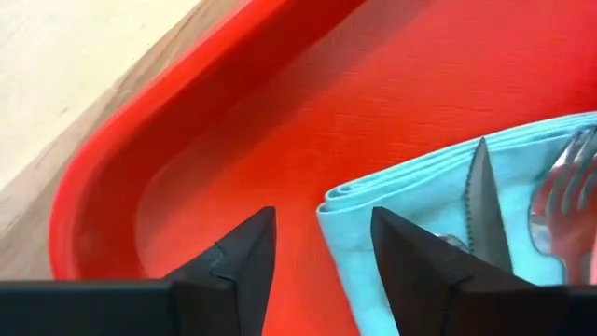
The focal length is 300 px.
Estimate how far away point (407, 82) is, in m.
0.131
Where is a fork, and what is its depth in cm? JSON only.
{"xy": [560, 187], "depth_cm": 12.6}
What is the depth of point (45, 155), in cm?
13.3
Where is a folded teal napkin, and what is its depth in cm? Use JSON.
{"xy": [409, 195], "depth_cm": 12.4}
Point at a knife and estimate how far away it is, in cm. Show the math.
Pixel: (481, 202)
Edge pixels: (467, 211), (499, 205)
Apparent span = √((499 - 467)² + (211 - 205)²) = 33 px
True span ≈ 1.4 cm
Distance = focal length × true span / apparent span = 300 × 1.4 / 33 = 12.7 cm
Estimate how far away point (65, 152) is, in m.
0.133
